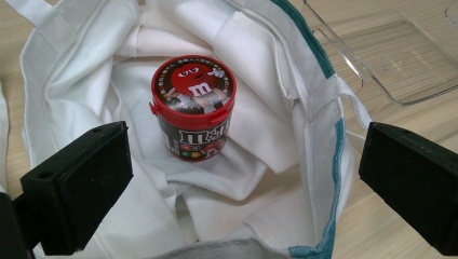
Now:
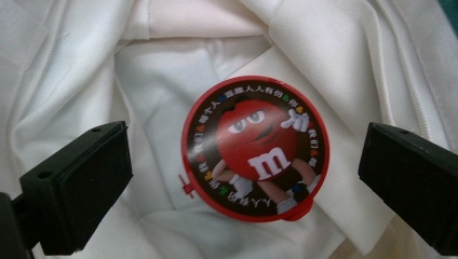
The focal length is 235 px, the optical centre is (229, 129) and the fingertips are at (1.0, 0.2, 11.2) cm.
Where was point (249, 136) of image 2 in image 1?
[189, 77]
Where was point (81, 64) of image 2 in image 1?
[93, 58]
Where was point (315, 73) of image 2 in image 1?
[243, 71]
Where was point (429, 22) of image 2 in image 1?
[294, 34]
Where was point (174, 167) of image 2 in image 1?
[148, 138]
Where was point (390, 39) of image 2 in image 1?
[281, 48]
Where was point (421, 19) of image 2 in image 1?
[291, 34]
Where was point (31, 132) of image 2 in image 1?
[58, 91]
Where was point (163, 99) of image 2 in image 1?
[143, 96]
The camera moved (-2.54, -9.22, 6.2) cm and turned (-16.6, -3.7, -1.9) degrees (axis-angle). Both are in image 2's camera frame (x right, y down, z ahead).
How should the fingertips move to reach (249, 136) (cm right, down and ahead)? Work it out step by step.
In image 1: (189, 77)
Lens distortion: small
Corrected for the turn = (189, 77) rotated by (16.6, 3.7, 1.9) degrees = (204, -2)
Parallax in y = -2 − 136 = -138 px
Pixels from centre = -2 − 129 = -131 px
Depth = (focal length × move down − pixels from centre × move ahead) ÷ parallax = (235 × (-9.22) − (-131) × 6.2) ÷ (-138) = (-2166.7 − (-812.2)) ÷ (-138) = -1354.5 ÷ (-138) = 9.8 cm
Right of the camera = (x − centre x) × depth ÷ focal length = (249 − 229) × 9.8 ÷ 235 = 0.8 cm
Down from the camera = (y − centre y) × depth ÷ focal length = (136 − 129) × 9.8 ÷ 235 = 0.3 cm
Offset = (right, down, depth) − fingertips = (0.8, 0.3, 9.8) − (1.0, 0.2, 11.2) = (-0.2, 0.1, -1.4) cm
Between the fingers? yes
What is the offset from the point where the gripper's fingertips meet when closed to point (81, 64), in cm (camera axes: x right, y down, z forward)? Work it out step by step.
In image 1: (93, 58)
Lens distortion: small
Corrected for the turn = (93, 58) rotated by (16.6, 3.7, 1.9) degrees = (99, -27)
Parallax in y = -27 − 64 = -91 px
Pixels from centre = -27 − 129 = -156 px
Depth = (focal length × move down − pixels from centre × move ahead) ÷ parallax = (235 × (-9.22) − (-156) × 6.2) ÷ (-91) = (-2166.7 − (-967.2)) ÷ (-91) = -1199.5 ÷ (-91) = 13.2 cm
Right of the camera = (x − centre x) × depth ÷ focal length = (81 − 229) × 13.2 ÷ 235 = -8.3 cm
Down from the camera = (y − centre y) × depth ÷ focal length = (64 − 129) × 13.2 ÷ 235 = -3.7 cm
Offset = (right, down, depth) − fingertips = (-8.3, -3.7, 13.2) − (1.0, 0.2, 11.2) = (-9.3, -3.9, 2.0) cm
Between the fingers? no
